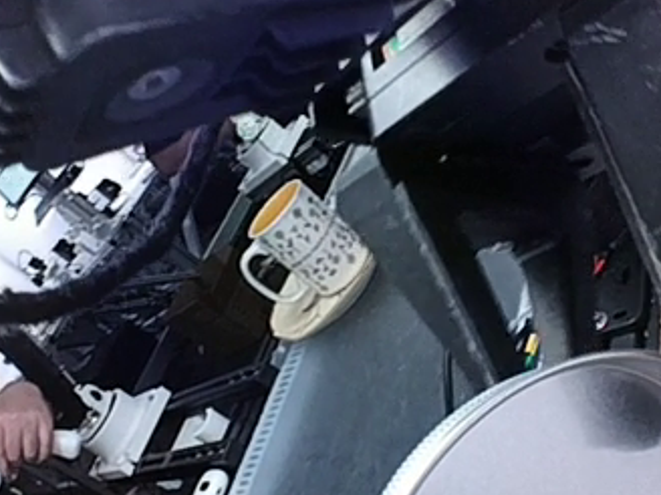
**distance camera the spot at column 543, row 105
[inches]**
roughly 5.2 inches

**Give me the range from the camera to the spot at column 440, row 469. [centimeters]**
roughly 9.9 centimeters

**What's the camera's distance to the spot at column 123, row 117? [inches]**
roughly 3.2 inches

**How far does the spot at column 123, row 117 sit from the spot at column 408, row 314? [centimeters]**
roughly 61.5 centimeters

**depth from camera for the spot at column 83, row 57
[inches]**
roughly 2.5 inches

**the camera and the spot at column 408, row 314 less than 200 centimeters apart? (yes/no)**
yes

